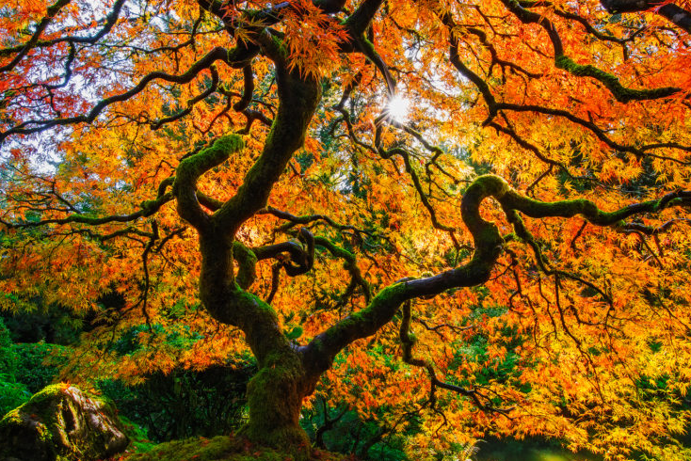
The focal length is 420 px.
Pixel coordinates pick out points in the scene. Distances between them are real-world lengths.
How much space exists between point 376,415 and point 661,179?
13.0 feet

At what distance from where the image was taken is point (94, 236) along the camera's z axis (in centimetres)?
429

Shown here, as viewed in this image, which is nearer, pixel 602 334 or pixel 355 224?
pixel 602 334

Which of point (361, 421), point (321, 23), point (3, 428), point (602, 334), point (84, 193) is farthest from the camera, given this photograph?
point (361, 421)

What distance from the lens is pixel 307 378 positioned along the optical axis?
2.88m

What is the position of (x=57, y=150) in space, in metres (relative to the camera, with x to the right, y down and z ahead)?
(-3.22, -0.90, 4.77)

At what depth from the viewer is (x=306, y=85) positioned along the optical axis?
2552 millimetres

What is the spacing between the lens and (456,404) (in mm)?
5229

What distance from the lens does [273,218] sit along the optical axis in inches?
171

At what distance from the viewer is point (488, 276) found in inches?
113

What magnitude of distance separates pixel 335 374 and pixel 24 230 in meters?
3.52

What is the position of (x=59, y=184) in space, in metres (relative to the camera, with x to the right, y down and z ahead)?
(-2.90, -0.46, 4.33)

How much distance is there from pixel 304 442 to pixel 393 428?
3154mm

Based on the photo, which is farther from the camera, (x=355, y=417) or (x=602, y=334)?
(x=355, y=417)

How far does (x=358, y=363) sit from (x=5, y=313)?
333 inches

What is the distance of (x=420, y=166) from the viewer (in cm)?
496

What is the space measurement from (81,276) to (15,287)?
1.79 ft

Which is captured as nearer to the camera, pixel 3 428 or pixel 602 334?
pixel 3 428

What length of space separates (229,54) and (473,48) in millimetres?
2325

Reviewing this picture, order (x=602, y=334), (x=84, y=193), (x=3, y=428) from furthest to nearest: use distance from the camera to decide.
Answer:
1. (x=84, y=193)
2. (x=602, y=334)
3. (x=3, y=428)

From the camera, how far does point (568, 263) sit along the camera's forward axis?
4201 millimetres

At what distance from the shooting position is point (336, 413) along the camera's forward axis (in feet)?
21.3

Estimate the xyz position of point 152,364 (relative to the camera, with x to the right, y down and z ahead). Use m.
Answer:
(-2.32, 1.61, 5.10)
